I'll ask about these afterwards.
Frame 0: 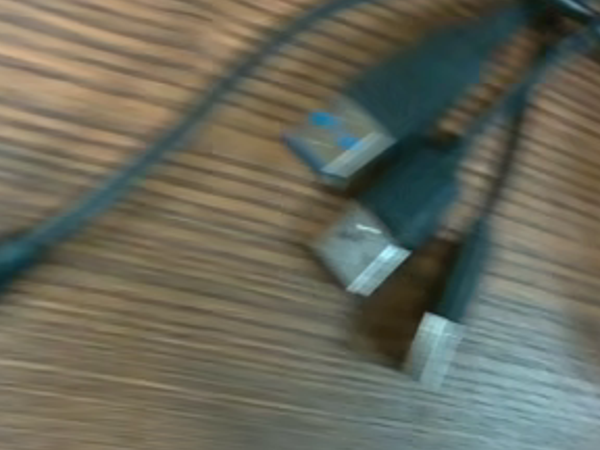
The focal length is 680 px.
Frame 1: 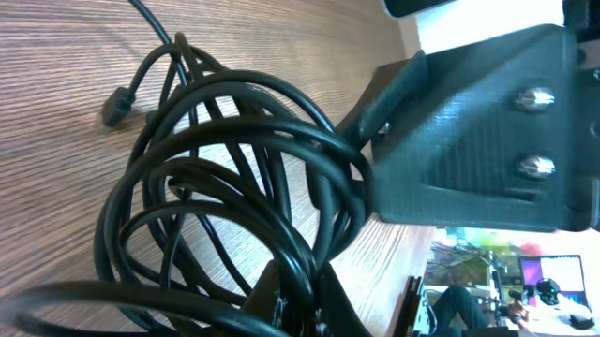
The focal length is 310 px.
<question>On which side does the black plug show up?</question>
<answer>left</answer>
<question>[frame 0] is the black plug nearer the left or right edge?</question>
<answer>right</answer>
